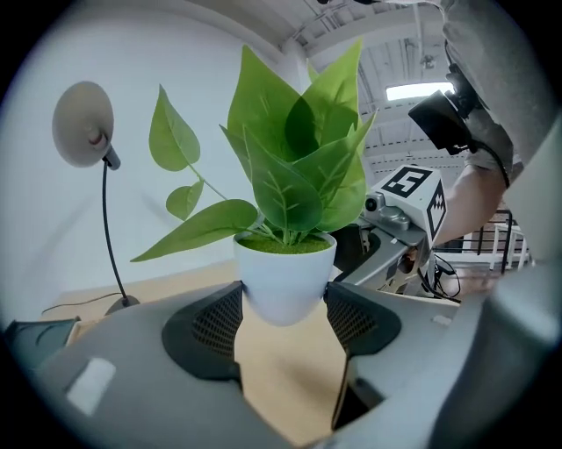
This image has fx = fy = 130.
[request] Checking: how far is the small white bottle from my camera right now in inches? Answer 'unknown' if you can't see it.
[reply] unknown
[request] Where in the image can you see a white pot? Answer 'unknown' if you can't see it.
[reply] (286,274)
